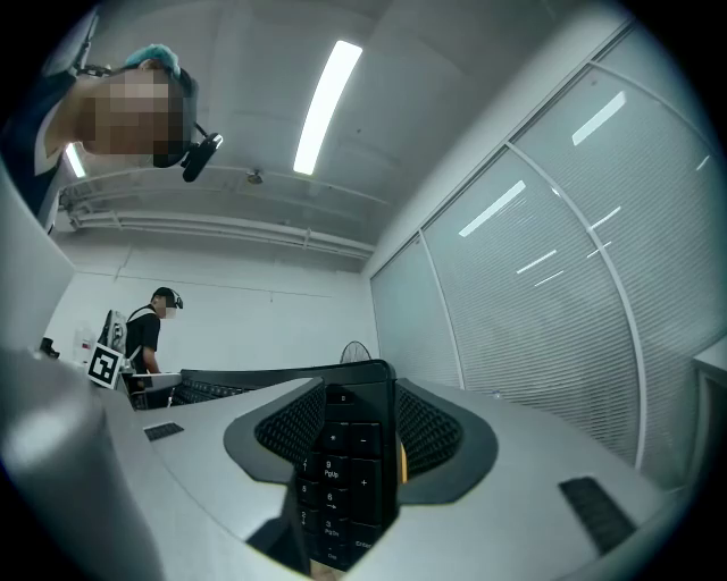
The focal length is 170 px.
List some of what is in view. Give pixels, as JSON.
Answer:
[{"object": "keyboard", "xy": [340, 476]}]

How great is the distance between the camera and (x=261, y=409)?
0.06m

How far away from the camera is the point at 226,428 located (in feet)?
0.14
